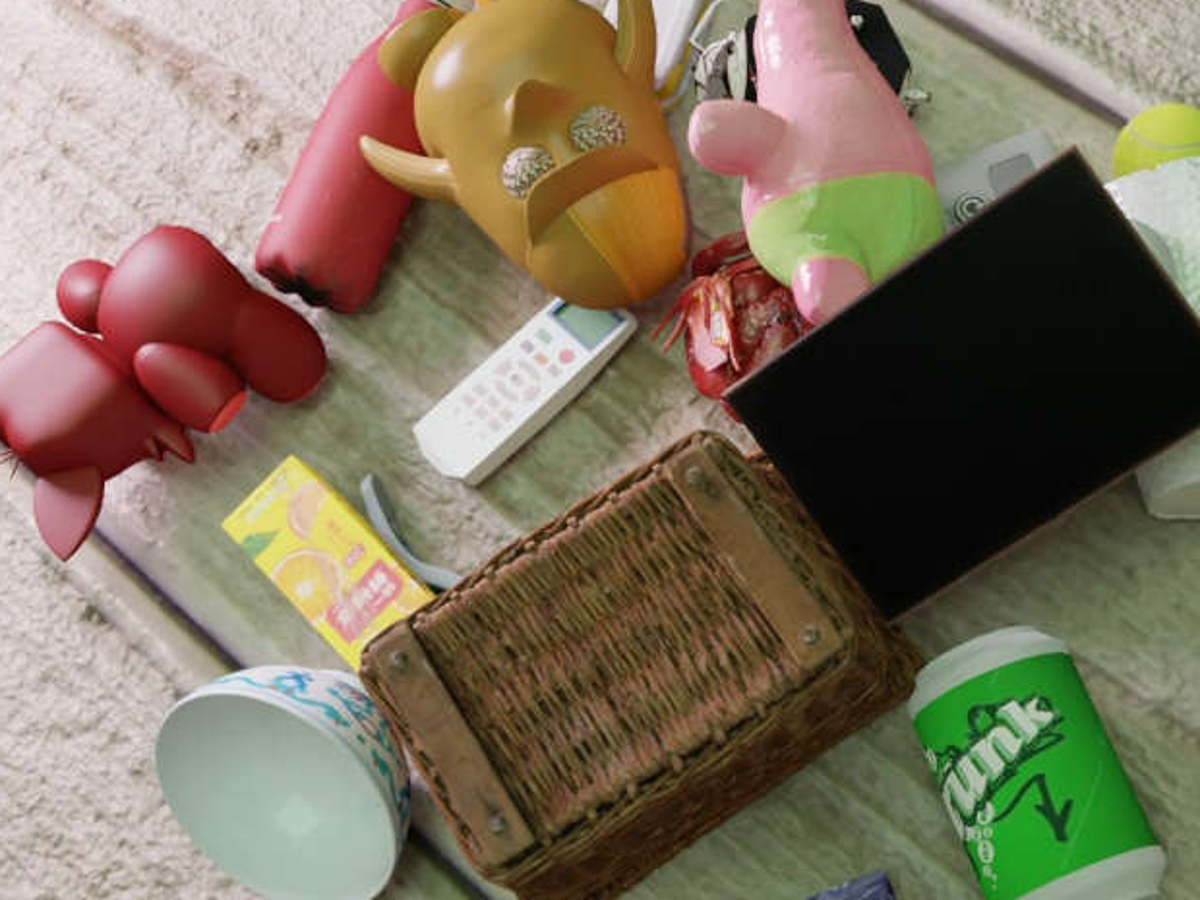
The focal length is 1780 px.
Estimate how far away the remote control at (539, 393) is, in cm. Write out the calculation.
Edges: (441, 475), (626, 308)
Physical size parallel to the image plane ~ 14.7 cm
Size in pixels = sqrt((626 - 441)**2 + (475 - 308)**2) = 249 px
Depth = focal length * physical size / size in pixels = 1780 * 14.7 / 249 = 105.1 cm
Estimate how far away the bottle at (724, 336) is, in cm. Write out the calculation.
Edges: (696, 253), (778, 356)
Physical size parallel to the image plane ~ 7.4 cm
Size in pixels = sqrt((778 - 696)**2 + (356 - 253)**2) = 132 px
Depth = focal length * physical size / size in pixels = 1780 * 7.4 / 132 = 99.8 cm
